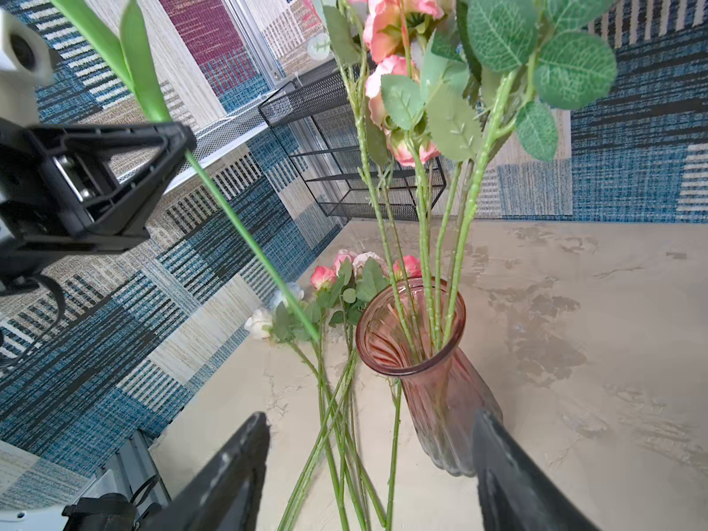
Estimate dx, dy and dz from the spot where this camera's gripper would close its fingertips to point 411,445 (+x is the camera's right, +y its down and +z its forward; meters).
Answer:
(0.072, 0.172, 0.297)

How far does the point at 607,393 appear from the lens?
1.083ft

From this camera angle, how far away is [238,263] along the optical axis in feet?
2.595

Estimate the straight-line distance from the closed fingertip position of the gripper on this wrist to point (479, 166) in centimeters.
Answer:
16.2

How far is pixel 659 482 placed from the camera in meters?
0.265

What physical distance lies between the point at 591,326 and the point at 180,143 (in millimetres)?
500

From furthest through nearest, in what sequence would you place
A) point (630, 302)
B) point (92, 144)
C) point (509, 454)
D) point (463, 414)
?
1. point (630, 302)
2. point (463, 414)
3. point (92, 144)
4. point (509, 454)

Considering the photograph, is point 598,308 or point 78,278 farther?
point 78,278

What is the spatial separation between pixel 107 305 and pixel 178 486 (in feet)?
1.155

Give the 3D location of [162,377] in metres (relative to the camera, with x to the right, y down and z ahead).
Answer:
(-0.430, 0.237, 0.704)

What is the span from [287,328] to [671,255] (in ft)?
2.184

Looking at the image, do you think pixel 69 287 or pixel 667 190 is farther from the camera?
pixel 69 287

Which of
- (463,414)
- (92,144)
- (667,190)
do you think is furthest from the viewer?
(667,190)

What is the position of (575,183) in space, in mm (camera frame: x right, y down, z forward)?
(403, -139, 518)

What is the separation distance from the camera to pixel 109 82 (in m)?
0.582

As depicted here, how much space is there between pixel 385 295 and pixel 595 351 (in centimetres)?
29.8

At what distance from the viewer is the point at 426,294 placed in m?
0.262

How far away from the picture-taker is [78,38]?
54.7 centimetres

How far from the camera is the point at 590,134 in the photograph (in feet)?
1.514

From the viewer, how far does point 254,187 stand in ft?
2.614

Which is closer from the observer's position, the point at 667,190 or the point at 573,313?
the point at 573,313

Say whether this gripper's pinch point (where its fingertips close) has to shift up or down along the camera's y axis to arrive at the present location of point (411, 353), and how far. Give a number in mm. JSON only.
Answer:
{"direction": "down", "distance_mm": 32}

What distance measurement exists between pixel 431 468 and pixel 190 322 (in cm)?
61.4

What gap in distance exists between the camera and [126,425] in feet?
2.194

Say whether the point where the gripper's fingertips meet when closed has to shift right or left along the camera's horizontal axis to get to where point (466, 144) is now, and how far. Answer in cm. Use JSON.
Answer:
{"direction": "right", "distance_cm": 6.8}

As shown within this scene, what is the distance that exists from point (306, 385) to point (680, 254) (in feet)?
1.996

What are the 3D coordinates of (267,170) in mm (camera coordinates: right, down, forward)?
(-230, -238, 814)
